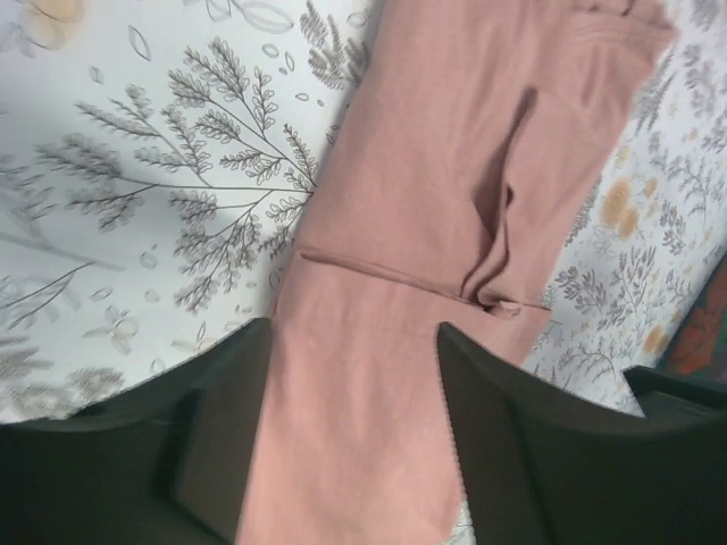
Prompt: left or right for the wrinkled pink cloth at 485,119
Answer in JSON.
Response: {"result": "right"}

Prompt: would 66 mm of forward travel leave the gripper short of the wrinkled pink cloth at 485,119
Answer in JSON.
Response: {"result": true}

